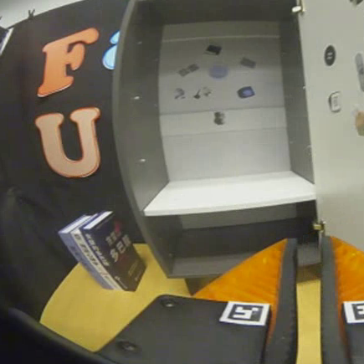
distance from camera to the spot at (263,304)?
8.2 centimetres
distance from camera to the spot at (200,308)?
8.4 centimetres
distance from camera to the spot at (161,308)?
8.6 centimetres
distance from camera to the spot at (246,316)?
7.7 centimetres
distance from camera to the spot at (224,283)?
10.8 centimetres
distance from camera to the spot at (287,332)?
6.9 centimetres
